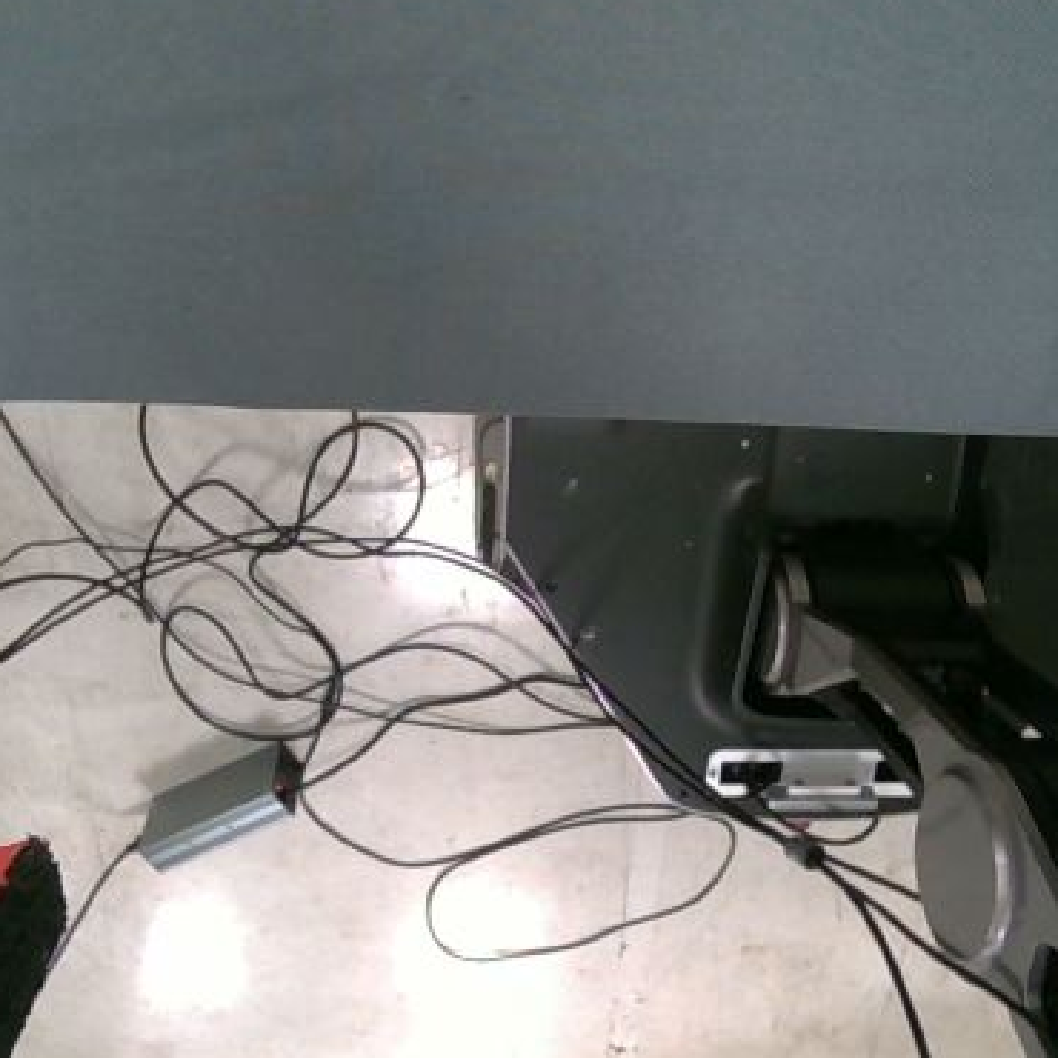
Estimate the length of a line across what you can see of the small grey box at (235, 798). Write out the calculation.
Physical span: about 21.5 cm
Opposite edges: (142, 840), (298, 770)
Span in pixels = sqrt((298 - 142)^2 + (840 - 770)^2) = 171 px
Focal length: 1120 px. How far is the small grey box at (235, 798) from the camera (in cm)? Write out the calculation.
Depth = focal length * physical span / span in pixels = 1120 * 21.5 / 171 = 140.8 cm
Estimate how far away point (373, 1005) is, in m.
1.780
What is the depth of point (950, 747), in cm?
64.6
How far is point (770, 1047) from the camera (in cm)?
190.6
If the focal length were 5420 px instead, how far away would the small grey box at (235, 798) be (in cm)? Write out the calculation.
Depth = focal length * physical span / span in pixels = 5420 * 21.5 / 171 = 681.5 cm
